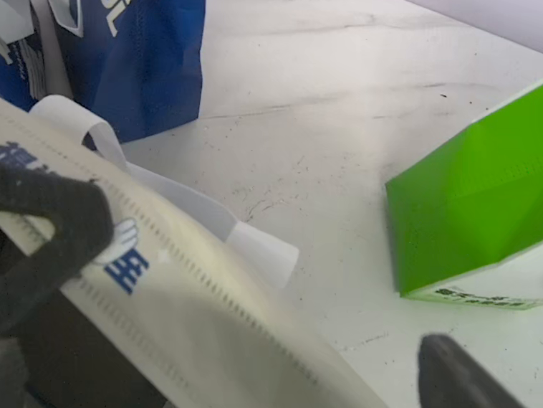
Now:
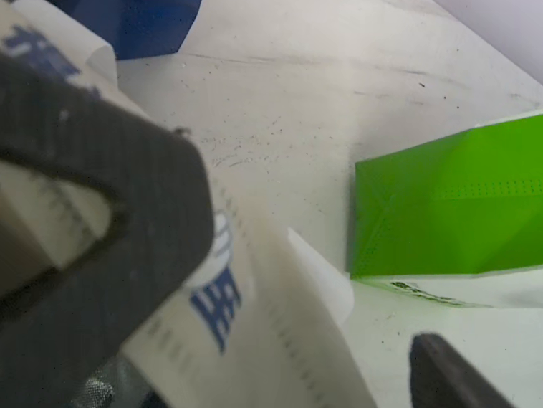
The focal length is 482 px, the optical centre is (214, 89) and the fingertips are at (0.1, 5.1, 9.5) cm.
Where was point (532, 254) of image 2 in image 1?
[541, 230]
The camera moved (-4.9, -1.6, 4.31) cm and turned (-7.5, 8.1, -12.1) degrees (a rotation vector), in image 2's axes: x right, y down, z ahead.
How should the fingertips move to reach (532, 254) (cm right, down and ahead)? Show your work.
Match in image 1: (541, 230)
Lens distortion: small
Without the rotation = (541, 230) rotated by (7.5, -8.1, 12.1) degrees = (415, 207)
Parallax in x = 415 − 532 = -117 px
Pixels from centre = 415 − 214 = 201 px
Depth = (focal length × move right − pixels from centre × move ahead) / parallax = (482 × (-4.9) − 201 × 4.31) / (-117) = (-2361.8 − 866.31) / (-117) = -3228.11 / (-117) = 27.6 cm
Right of the camera ≈ 18.3 cm
Down from the camera ≈ 8.9 cm
Offset = (right, down, depth) − fingertips = (18.3, 8.9, 27.6) − (0.1, 5.1, 9.5) = (18.2, 3.8, 18.1) cm
If I closed now, would that point be between the fingertips? no
